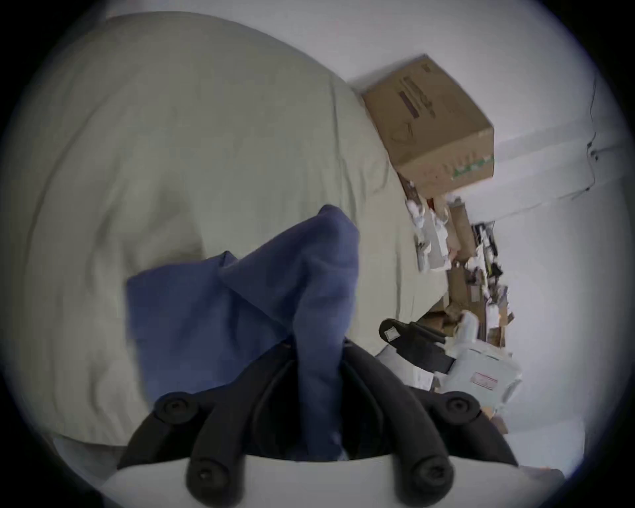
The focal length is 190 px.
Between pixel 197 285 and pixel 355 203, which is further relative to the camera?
pixel 355 203

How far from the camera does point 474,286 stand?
3.631 ft

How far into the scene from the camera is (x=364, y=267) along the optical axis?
1.233 ft

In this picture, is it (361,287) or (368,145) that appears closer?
(361,287)

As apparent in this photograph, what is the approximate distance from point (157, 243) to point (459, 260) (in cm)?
187.3

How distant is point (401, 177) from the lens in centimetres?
75.7

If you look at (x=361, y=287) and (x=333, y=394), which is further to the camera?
(x=361, y=287)

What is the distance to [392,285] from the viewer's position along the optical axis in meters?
0.44

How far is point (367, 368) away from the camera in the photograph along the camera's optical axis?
6.7cm

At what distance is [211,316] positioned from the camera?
162mm

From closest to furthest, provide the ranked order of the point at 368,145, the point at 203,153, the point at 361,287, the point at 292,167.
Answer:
the point at 203,153 → the point at 292,167 → the point at 361,287 → the point at 368,145

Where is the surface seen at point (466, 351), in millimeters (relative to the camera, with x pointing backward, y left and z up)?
(-167, -187, -122)

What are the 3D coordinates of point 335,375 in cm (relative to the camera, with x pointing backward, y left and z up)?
(-7.3, -0.8, -5.4)

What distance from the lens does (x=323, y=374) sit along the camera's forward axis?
0.07 m

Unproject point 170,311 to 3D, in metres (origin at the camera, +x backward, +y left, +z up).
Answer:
(-0.139, 0.140, -0.054)

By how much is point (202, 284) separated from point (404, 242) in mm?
563

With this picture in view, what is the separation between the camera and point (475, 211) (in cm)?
182.0

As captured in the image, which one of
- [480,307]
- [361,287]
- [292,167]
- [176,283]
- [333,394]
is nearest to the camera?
[333,394]

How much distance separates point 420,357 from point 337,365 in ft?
0.66

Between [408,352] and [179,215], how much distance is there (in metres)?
0.34

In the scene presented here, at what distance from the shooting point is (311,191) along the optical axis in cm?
32.2

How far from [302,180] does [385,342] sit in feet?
1.23

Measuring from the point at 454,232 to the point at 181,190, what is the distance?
67.70 inches
